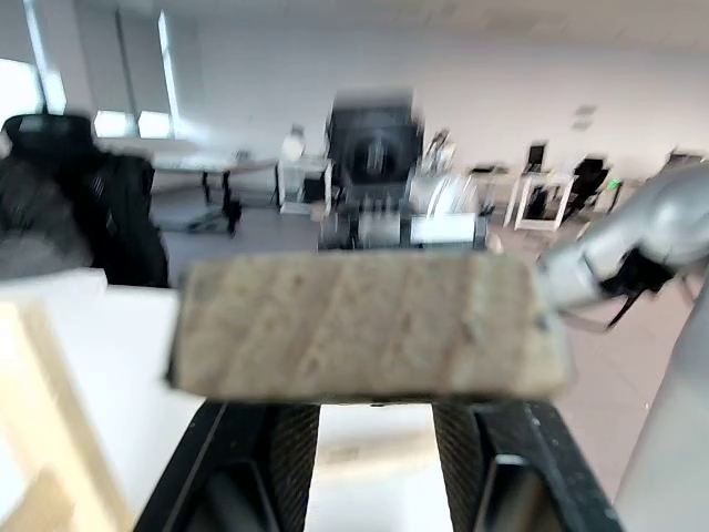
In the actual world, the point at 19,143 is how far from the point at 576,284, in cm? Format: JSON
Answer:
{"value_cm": 124.3}
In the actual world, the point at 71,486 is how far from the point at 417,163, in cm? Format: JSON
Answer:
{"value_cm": 25.3}
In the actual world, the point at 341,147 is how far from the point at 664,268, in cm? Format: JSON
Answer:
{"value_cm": 26.1}
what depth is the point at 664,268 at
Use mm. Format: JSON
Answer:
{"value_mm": 256}
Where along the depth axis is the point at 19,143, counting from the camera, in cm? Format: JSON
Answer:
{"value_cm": 83.5}
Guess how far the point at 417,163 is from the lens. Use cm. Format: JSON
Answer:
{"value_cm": 17.3}
